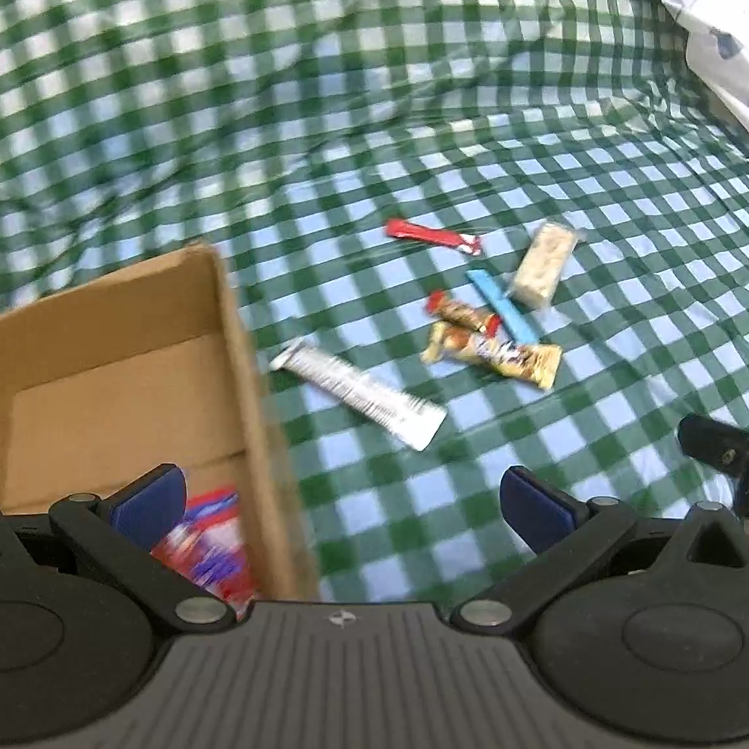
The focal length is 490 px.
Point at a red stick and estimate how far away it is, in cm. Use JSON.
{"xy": [431, 237], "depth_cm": 51.9}
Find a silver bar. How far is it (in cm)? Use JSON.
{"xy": [360, 395], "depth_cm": 42.0}
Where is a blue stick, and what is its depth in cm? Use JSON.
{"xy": [502, 304], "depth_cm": 46.1}
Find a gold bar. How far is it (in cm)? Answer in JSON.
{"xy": [497, 349], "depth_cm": 41.0}
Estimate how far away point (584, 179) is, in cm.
56.0
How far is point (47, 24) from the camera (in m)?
0.407
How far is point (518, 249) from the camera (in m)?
0.505
